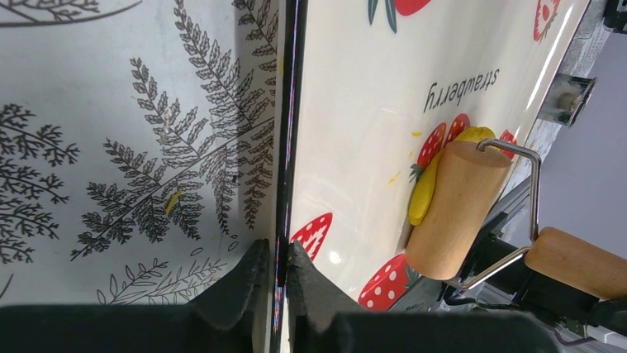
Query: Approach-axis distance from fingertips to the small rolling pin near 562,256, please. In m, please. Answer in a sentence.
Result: Measured along the approach axis, the fingertips are short of the small rolling pin near 562,256 by 0.040 meters.
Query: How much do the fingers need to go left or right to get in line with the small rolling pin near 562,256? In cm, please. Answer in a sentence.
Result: The horizontal offset in the image from the tool tip to the small rolling pin near 562,256 is 18.8 centimeters right.
